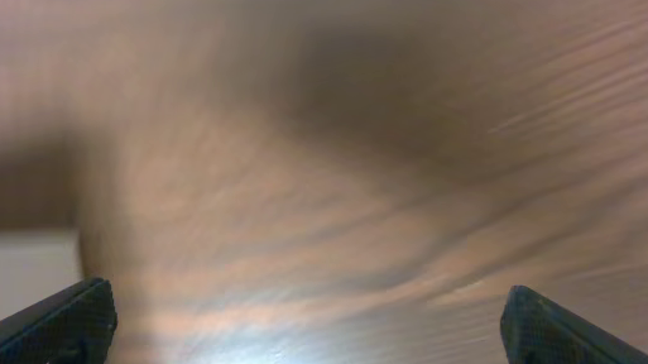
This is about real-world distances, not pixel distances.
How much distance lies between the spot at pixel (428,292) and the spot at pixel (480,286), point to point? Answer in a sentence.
The vector from the spot at pixel (428,292) to the spot at pixel (480,286) has a length of 29 mm.

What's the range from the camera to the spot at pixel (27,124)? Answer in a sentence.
Along the camera's viewing axis, the spot at pixel (27,124) is 249 mm out.

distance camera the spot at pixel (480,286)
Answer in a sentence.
The spot at pixel (480,286) appears at a camera distance of 234 mm.

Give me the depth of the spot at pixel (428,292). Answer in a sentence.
The spot at pixel (428,292) lies at roughly 234 mm from the camera.

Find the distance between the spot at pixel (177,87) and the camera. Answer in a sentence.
In this image, the depth of the spot at pixel (177,87) is roughly 250 mm.

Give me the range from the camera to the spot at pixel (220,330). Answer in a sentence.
From the lens, the spot at pixel (220,330) is about 234 mm away.

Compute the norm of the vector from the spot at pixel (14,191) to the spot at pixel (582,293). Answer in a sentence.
The actual distance between the spot at pixel (14,191) and the spot at pixel (582,293) is close to 340 mm.

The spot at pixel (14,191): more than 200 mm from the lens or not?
yes

